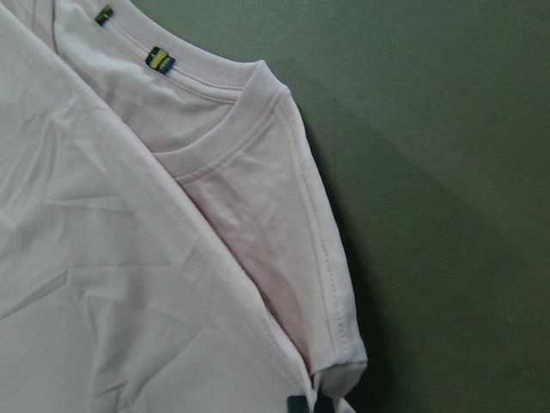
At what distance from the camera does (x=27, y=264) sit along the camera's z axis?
25.8cm

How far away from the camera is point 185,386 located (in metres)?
0.22

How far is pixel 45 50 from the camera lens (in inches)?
9.98

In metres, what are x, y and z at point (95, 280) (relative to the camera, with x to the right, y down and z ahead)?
(-0.110, 0.045, 0.242)

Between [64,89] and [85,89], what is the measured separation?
1.7 cm

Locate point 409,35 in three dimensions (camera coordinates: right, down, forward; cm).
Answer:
(6.7, -8.5, 19.9)

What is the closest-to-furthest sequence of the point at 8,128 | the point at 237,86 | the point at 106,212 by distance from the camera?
the point at 237,86 → the point at 106,212 → the point at 8,128

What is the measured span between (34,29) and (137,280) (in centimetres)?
17.7

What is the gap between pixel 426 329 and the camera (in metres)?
0.20

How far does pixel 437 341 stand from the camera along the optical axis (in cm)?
19.6

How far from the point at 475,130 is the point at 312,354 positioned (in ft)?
0.43

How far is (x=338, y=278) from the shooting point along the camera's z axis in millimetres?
172

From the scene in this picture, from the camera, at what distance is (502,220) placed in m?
0.19

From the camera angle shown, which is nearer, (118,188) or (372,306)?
(372,306)

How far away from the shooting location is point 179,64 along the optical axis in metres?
0.23

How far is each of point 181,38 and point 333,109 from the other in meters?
0.10

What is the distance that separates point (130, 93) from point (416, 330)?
8.20 inches

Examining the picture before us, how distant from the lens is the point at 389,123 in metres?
0.20

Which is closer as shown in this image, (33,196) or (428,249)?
(428,249)

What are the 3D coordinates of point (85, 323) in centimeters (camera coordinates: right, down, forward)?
(-11.7, 7.3, 24.4)

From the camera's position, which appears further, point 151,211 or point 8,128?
point 8,128

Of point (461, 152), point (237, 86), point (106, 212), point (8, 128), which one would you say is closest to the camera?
point (461, 152)

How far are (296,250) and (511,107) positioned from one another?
0.403 feet
